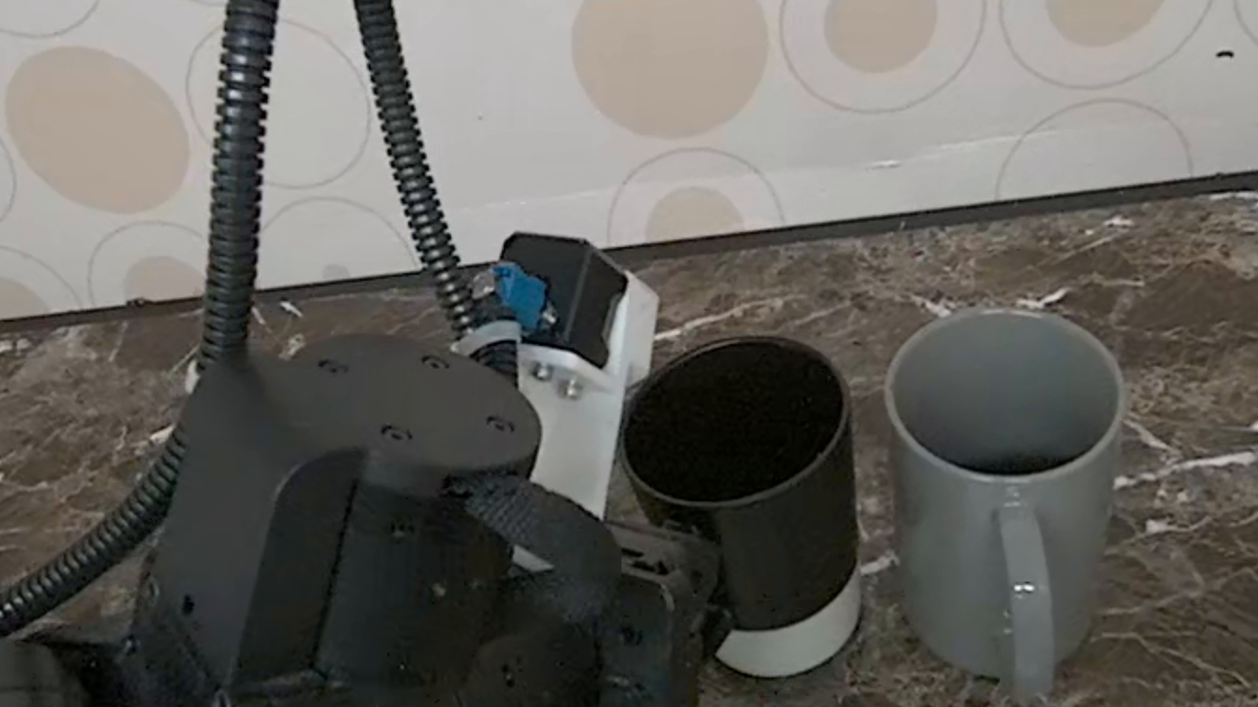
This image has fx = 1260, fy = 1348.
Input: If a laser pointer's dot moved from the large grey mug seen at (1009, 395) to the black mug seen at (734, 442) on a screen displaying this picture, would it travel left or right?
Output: Left
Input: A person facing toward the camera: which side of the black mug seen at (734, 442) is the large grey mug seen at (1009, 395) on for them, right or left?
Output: Left
